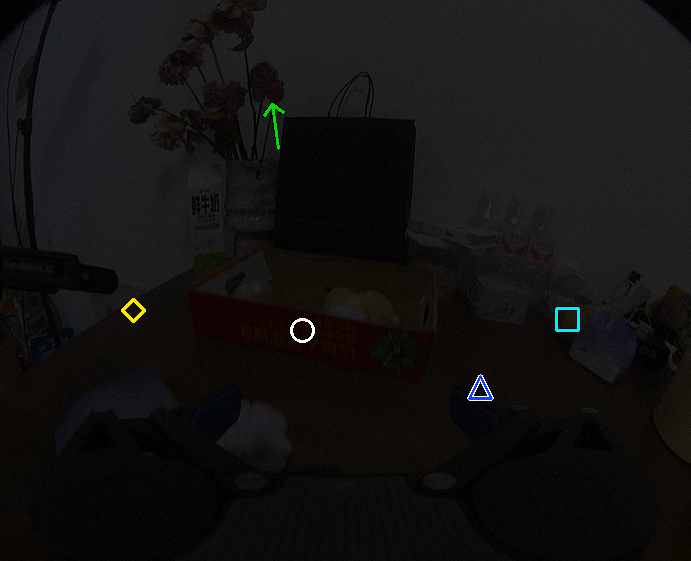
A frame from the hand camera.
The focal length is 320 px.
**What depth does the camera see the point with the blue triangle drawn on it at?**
0.363 m

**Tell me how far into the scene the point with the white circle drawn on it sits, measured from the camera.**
0.374 m

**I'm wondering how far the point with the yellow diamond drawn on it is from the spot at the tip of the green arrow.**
0.414 m

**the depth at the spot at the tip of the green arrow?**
0.400 m

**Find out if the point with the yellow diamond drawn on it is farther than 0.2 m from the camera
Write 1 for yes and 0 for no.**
1

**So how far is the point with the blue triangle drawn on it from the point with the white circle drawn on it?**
0.230 m

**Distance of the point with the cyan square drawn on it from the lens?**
0.452 m

